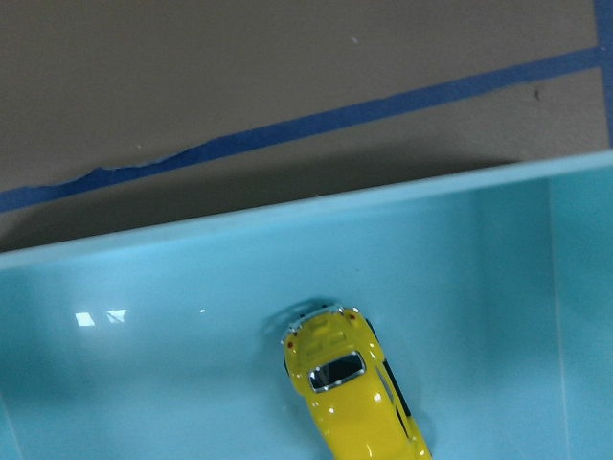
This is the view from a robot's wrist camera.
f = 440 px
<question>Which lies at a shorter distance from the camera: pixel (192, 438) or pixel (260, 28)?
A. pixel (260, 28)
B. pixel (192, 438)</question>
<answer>A</answer>
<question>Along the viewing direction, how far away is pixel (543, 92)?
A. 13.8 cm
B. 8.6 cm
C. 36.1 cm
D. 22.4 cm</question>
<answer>D</answer>
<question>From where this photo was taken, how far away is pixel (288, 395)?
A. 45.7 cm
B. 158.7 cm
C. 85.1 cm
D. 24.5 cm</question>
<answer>D</answer>
